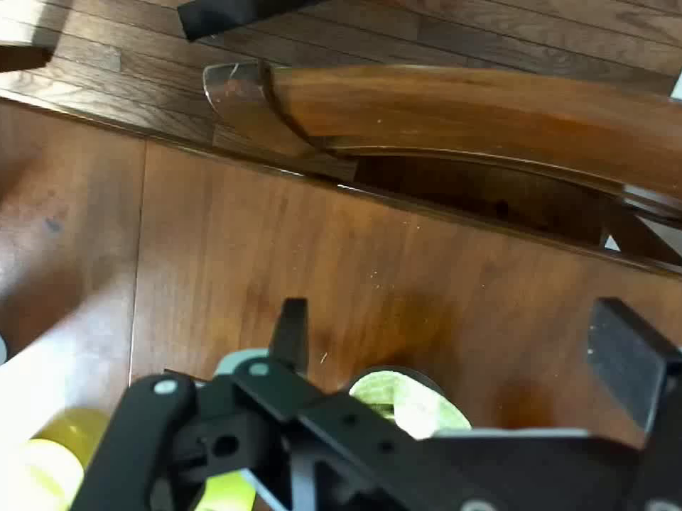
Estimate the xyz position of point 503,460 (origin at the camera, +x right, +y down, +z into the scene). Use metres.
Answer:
(0.028, 0.035, 0.089)

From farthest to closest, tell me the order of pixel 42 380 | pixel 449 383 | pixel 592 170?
pixel 42 380 > pixel 449 383 > pixel 592 170

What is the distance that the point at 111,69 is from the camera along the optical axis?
134.8cm

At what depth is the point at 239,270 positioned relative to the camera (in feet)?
1.792

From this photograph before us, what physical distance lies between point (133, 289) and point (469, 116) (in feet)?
1.355

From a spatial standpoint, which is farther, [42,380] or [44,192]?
[42,380]

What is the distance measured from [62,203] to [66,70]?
1006 mm

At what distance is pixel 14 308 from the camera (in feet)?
2.004

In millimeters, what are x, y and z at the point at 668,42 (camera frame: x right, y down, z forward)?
(733, -478, 1152)

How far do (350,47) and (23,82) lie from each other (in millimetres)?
876

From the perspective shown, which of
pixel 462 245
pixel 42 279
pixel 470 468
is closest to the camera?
pixel 470 468

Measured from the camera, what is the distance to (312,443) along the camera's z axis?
0.294 feet

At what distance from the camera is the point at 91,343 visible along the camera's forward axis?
61.0 cm

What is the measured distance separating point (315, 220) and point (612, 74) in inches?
39.75

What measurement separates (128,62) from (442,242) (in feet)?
3.775

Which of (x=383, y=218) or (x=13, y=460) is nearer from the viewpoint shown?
(x=383, y=218)

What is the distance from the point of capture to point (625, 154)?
1.008ft

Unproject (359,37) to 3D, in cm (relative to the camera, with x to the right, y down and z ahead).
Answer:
(4.5, -51.4, 123.3)

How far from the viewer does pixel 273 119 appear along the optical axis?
1.206 ft

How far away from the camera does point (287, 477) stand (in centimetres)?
10.3

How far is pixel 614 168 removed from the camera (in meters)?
0.321

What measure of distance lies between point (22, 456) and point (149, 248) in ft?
1.204

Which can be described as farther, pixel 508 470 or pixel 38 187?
pixel 38 187
